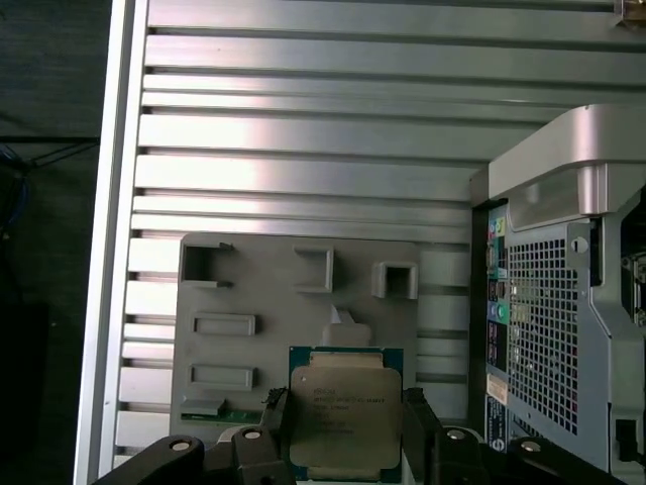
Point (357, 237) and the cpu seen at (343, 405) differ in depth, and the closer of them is the cpu seen at (343, 405).
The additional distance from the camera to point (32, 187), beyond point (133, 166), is 86.6 centimetres.
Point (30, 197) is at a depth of 124.2 centimetres.
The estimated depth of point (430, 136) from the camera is 37.6 centimetres.
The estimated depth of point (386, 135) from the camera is 37.7 centimetres.
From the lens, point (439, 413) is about 35.9 centimetres away.
